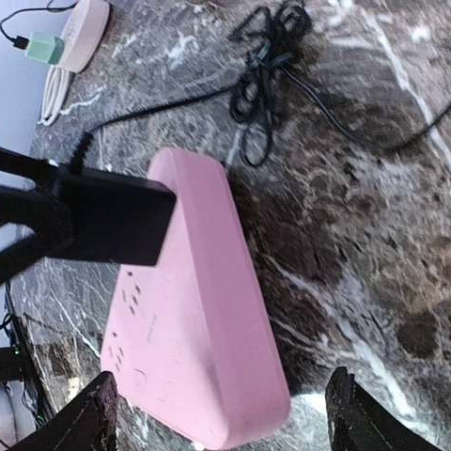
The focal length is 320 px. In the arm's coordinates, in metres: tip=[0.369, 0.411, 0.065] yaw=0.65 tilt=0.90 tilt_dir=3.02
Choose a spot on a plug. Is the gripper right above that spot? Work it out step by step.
Plug: pixel (112, 221)
Spot straight below the gripper: (232, 385)
Offset right in the image: about -0.046 m
Offset up in the image: about 0.058 m
Image right, in the arm's axes = (cos(yaw), sin(yaw)) = (cos(0.65), sin(0.65)) = (0.796, 0.605)
Image up, in the arm's axes = (-sin(yaw), cos(yaw)) = (-0.605, 0.796)
Move = offset right * image right + offset up * image up = -0.046 * (0.796, 0.605) + 0.058 * (-0.605, 0.796) = (-0.072, 0.018) m
Goal = tip + move = (0.369, 0.411) + (-0.072, 0.018) = (0.297, 0.429) m
Distance to move = sqrt((-0.072)^2 + 0.018^2) = 0.074 m
Lined up (within 0.02 m)? 0.074 >= 0.02, so no
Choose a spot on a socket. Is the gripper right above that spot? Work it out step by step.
Socket: pixel (196, 320)
Spot straight below the gripper: (232, 385)
Offset right in the image: about -0.015 m
Offset up in the image: about 0.021 m
Image right, in the arm's axes = (cos(yaw), sin(yaw)) = (cos(0.65), sin(0.65)) = (0.796, 0.605)
Image up, in the arm's axes = (-sin(yaw), cos(yaw)) = (-0.605, 0.796)
Move = offset right * image right + offset up * image up = -0.015 * (0.796, 0.605) + 0.021 * (-0.605, 0.796) = (-0.025, 0.008) m
Goal = tip + move = (0.369, 0.411) + (-0.025, 0.008) = (0.344, 0.419) m
Distance to move = sqrt((-0.025)^2 + 0.008^2) = 0.026 m
Lined up (within 0.02 m)? 0.026 >= 0.02, so no
